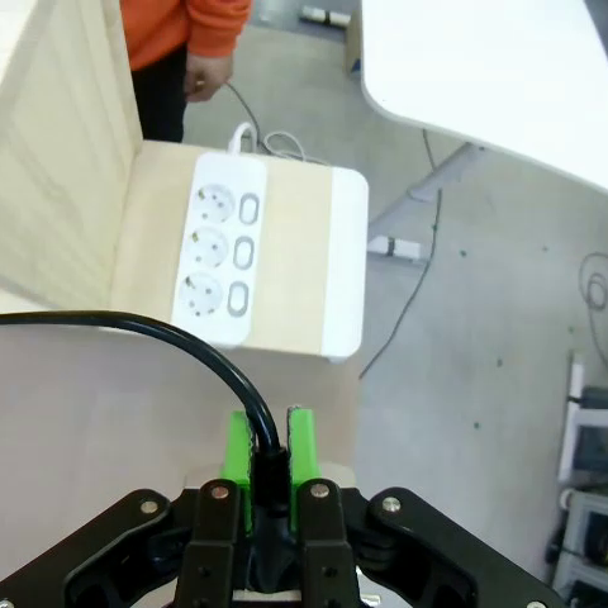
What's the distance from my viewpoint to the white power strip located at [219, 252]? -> 40.0 cm
